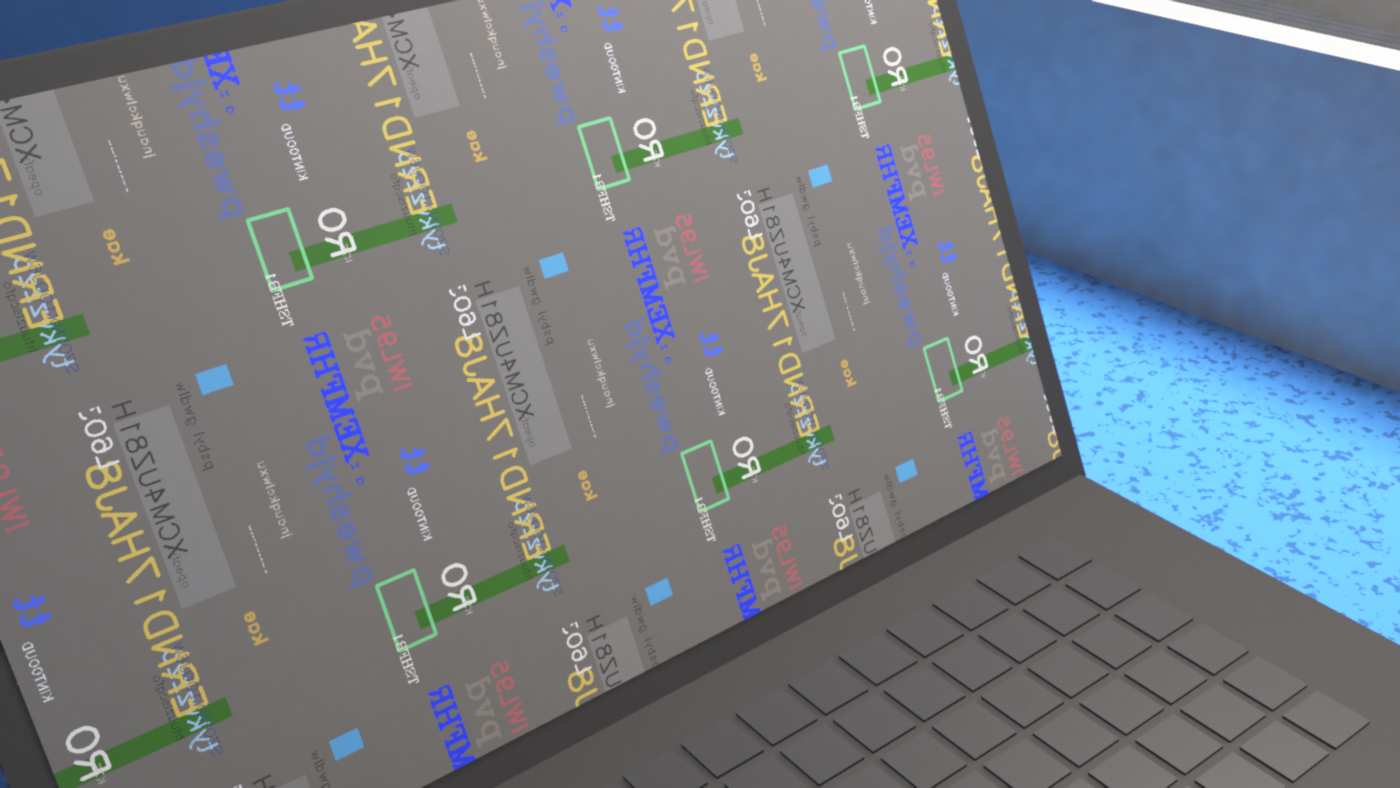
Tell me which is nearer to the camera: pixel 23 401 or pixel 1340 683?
pixel 23 401

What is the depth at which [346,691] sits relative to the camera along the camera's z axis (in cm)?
37.2

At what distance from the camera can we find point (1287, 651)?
1.406 ft

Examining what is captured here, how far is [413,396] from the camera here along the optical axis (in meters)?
0.384

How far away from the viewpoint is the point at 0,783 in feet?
1.370

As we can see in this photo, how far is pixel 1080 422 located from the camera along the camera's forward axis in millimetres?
563

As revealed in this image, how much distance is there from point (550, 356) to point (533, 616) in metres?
0.070

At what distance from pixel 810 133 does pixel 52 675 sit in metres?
0.258

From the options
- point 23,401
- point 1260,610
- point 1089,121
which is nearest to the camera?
point 23,401

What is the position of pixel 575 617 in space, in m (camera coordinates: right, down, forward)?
(-0.034, 0.061, 0.407)

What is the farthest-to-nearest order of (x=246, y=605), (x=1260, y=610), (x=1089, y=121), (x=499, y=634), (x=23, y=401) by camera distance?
(x=1089, y=121) → (x=1260, y=610) → (x=499, y=634) → (x=246, y=605) → (x=23, y=401)

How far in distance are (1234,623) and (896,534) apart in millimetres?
103

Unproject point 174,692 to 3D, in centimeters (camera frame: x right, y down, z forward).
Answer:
(-12.3, 7.0, 35.0)

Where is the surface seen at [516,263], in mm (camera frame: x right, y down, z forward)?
(-49, -35, 401)

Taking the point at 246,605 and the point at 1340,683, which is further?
the point at 1340,683

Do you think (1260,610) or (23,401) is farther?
(1260,610)

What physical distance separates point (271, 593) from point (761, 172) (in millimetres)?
186

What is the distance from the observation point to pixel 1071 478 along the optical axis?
1.669ft

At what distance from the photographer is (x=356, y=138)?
1.241ft

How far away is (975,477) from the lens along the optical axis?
48.5 cm

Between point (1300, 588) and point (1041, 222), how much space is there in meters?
0.254

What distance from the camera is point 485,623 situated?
393 millimetres

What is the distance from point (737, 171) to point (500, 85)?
78 mm
